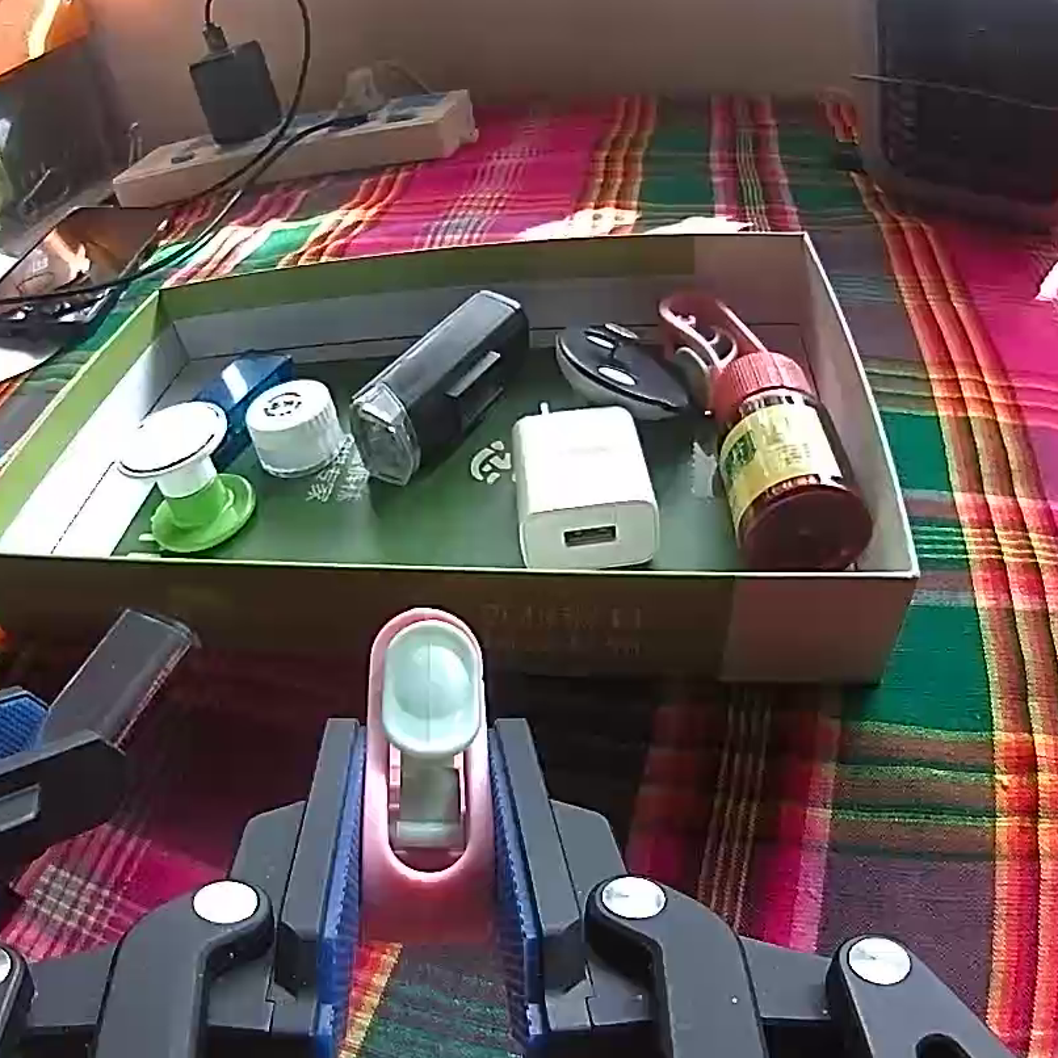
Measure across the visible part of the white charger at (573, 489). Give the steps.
Actual span ≈ 3.2 cm
Edges: (517, 495), (650, 483)
Apparent span = √((650 - 517)² + (495 - 483)²) = 134 px
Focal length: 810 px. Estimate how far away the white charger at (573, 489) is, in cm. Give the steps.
Distance = focal length · actual span / apparent span = 810 · 3.2 / 134 = 19.3 cm
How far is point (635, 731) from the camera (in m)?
0.162
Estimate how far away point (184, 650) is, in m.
0.163
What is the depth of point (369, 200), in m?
0.419
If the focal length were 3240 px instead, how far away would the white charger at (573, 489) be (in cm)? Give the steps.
Distance = focal length · actual span / apparent span = 3240 · 3.2 / 134 = 77.4 cm
